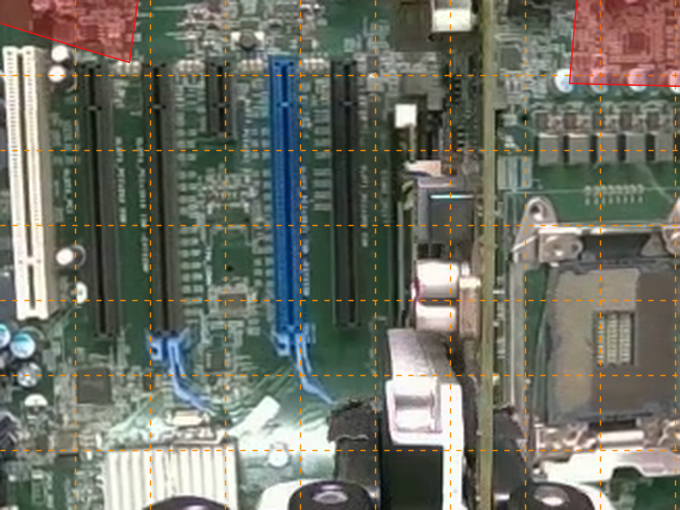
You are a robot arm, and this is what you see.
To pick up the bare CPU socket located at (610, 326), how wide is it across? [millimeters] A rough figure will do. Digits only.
47
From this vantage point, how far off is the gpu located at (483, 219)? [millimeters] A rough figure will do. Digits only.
132
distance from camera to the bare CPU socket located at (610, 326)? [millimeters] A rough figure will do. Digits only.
294
